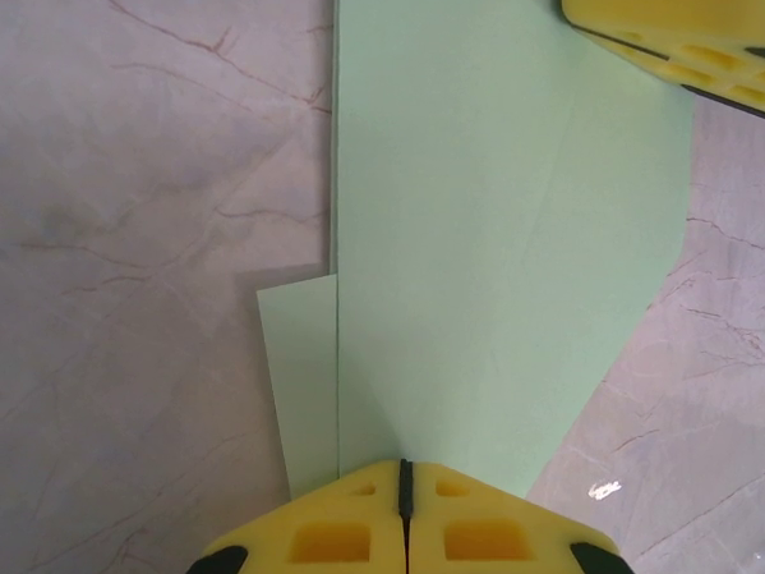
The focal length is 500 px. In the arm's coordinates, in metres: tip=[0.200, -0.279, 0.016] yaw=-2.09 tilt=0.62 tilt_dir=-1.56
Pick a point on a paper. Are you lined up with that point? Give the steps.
Paper: at (515, 160)
Where the gripper would land if lowered straight down: (398, 485)
Error right in the image ≈ 0.026 m
Error up in the image ≈ 0.061 m
Image right, in the arm's axes = (cos(yaw), sin(yaw)) = (cos(-2.09), sin(-2.09)) = (-0.496, -0.868)
Image up, in the arm's axes = (-sin(yaw), cos(yaw)) = (0.868, -0.496)
Move = error right · image right + error up · image up = 0.026 · (-0.496, -0.868) + 0.061 · (0.868, -0.496) = (0.040, -0.053) m
Target = tip + move = (0.200, -0.279) + (0.040, -0.053) = (0.240, -0.332) m
Length of the move = √(0.040² + (-0.053)²) = 0.066 m
Lined up (within 0.02 m)? 0.066 ≥ 0.02, so no
